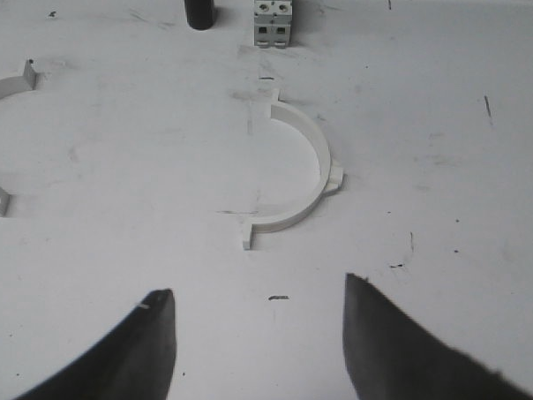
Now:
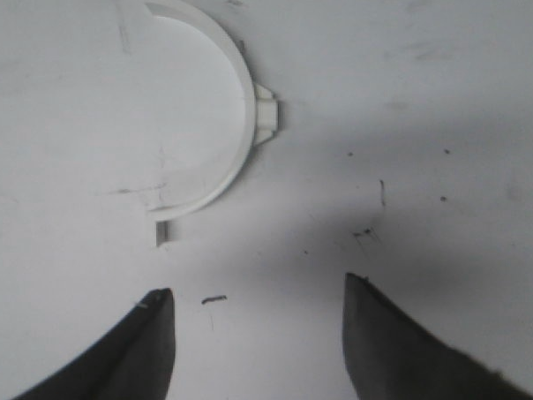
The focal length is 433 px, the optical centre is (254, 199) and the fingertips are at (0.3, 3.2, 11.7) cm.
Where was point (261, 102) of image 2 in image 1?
[333, 166]
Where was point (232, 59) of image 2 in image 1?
[316, 146]
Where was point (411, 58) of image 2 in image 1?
[431, 163]
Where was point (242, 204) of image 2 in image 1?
[310, 232]
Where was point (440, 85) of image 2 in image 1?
[452, 180]
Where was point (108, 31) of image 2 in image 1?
[240, 122]
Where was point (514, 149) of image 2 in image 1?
[506, 226]
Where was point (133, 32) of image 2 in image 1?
[256, 125]
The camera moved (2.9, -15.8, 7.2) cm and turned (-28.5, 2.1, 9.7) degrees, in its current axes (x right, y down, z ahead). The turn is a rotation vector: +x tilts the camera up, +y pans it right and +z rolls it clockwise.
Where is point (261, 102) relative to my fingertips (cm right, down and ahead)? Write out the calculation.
Same point in image 1: (333, 166)
Lens distortion: small
Without the rotation = (333, 166) rotated by (28.5, -2.1, -9.7) degrees = (301, -94)
Shift in y = -94 - 102 = -196 px
Pixels from centre = -94 - 199 = -293 px
Depth = (focal length × move down - pixels from centre × move ahead) / shift = (433 × (-15.8) - (-293) × 7.2) / (-196) = (-6841.4 - (-2109.6)) / (-196) = -4731.8 / (-196) = 24.1 cm
Right of the camera = (x - centre x) × depth / focal length = (261 - 254) × 24.1 / 433 = 0.4 cm
Down from the camera = (y - centre y) × depth / focal length = (102 - 199) × 24.1 / 433 = -5.4 cm
Offset = (right, down, depth) - fingertips = (0.4, -5.4, 24.1) - (0.3, 3.2, 11.7) = (0.1, -8.6, 12.4) cm
Between the fingers? no
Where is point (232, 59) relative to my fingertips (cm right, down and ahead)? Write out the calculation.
Same point in image 1: (316, 146)
Lens distortion: small
Without the rotation = (316, 146) rotated by (28.5, -2.1, -9.7) degrees = (278, -119)
Shift in y = -119 - 59 = -178 px
Pixels from centre = -119 - 199 = -318 px
Depth = (focal length × move down - pixels from centre × move ahead) / shift = (433 × (-15.8) - (-318) × 7.2) / (-178) = (-6841.4 - (-2289.6)) / (-178) = -4551.8 / (-178) = 25.6 cm
Right of the camera = (x - centre x) × depth / focal length = (232 - 254) × 25.6 / 433 = -1.3 cm
Down from the camera = (y - centre y) × depth / focal length = (59 - 199) × 25.6 / 433 = -8.3 cm
Offset = (right, down, depth) - fingertips = (-1.3, -8.3, 25.6) - (0.3, 3.2, 11.7) = (-1.6, -11.5, 13.9) cm
Between the fingers? no
